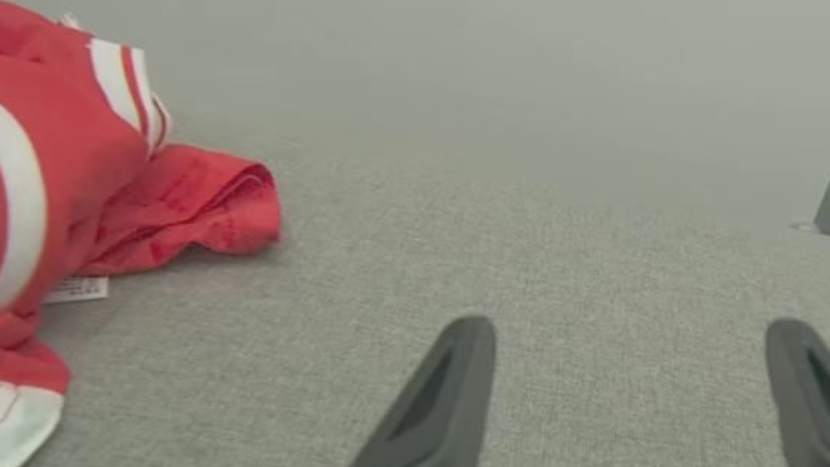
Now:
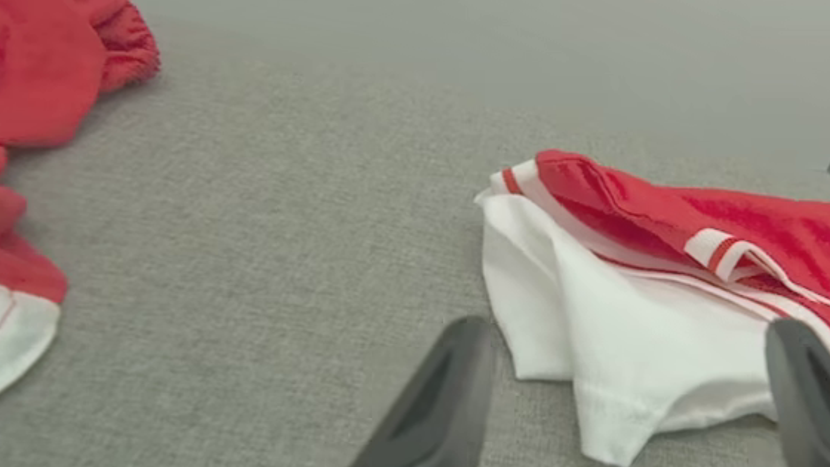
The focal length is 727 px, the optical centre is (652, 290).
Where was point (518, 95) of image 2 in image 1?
[511, 162]
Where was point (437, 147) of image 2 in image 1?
[422, 225]
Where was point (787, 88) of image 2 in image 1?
[770, 144]
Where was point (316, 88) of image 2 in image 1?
[309, 173]
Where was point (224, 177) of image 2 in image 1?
[219, 265]
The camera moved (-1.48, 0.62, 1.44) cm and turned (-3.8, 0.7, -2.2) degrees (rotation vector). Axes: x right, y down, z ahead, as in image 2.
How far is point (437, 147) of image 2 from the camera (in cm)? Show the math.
In image 1: (422, 225)
Lens distortion: small
Without the rotation = (422, 225) rotated by (3.8, -0.7, 2.2) degrees = (414, 167)
Parallax in x = 414 − 437 = -23 px
Pixels from centre = 414 − 652 = -238 px
Depth = (focal length × move right − pixels from centre × move ahead) ÷ parallax = (727 × (-1.48) − (-238) × 1.44) ÷ (-23) = (-1075.96 − (-342.72)) ÷ (-23) = -733.24 ÷ (-23) = 31.9 cm
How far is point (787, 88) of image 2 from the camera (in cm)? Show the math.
In image 1: (770, 144)
Lens distortion: small
Without the rotation = (770, 144) rotated by (3.8, -0.7, 2.2) degrees = (769, 98)
Parallax in x = 769 − 787 = -18 px
Pixels from centre = 769 − 652 = 117 px
Depth = (focal length × move right − pixels from centre × move ahead) ÷ parallax = (727 × (-1.48) − 117 × 1.44) ÷ (-18) = (-1075.96 − 168.48) ÷ (-18) = -1244.44 ÷ (-18) = 69.1 cm
